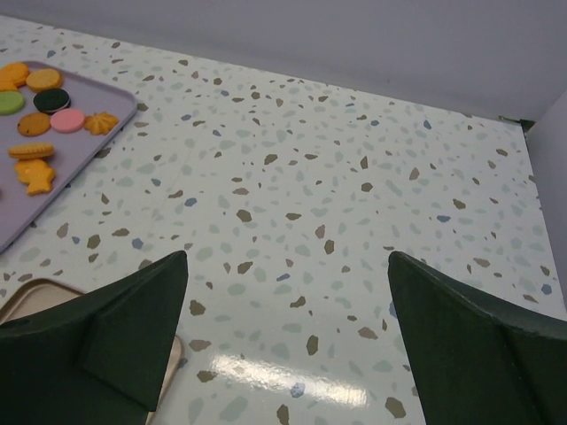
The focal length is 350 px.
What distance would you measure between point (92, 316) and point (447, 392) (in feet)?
0.305

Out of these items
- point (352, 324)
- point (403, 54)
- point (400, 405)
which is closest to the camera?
point (400, 405)

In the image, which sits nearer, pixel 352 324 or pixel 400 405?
pixel 400 405

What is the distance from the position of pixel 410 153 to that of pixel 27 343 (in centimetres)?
53.4

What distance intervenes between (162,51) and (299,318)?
0.517 metres

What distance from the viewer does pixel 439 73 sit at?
22.65 inches

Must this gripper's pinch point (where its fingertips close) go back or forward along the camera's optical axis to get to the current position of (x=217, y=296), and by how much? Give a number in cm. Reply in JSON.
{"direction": "forward", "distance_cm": 23.0}

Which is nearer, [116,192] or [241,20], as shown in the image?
[116,192]

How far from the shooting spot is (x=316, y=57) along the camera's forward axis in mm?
595

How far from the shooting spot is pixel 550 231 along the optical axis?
0.505 metres

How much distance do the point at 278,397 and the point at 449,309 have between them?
0.286m

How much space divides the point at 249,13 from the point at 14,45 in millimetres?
397

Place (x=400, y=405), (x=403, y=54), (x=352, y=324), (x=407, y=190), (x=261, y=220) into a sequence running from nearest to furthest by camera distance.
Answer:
1. (x=400, y=405)
2. (x=352, y=324)
3. (x=261, y=220)
4. (x=407, y=190)
5. (x=403, y=54)

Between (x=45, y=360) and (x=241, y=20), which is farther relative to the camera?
(x=241, y=20)

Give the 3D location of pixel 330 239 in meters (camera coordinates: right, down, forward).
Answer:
(0.050, 0.027, 0.432)

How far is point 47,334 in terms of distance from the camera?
0.209ft

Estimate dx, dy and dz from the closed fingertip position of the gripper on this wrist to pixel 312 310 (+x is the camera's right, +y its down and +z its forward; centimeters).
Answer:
(2.5, 8.3, 23.1)

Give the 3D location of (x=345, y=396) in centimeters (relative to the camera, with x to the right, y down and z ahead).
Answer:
(5.3, 17.4, 33.7)

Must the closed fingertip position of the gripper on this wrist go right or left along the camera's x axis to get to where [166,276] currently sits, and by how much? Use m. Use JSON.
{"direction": "left", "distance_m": 0.043}

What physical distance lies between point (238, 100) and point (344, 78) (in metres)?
0.196

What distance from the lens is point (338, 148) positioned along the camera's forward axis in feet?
1.702

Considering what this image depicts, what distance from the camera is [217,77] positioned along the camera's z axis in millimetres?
582

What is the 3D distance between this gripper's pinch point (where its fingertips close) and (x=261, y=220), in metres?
0.291

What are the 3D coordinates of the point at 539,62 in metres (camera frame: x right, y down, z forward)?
(0.380, -0.238, 0.527)

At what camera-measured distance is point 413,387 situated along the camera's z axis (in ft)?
1.140

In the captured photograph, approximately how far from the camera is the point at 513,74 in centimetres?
55.1

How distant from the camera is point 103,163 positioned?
46.2 cm
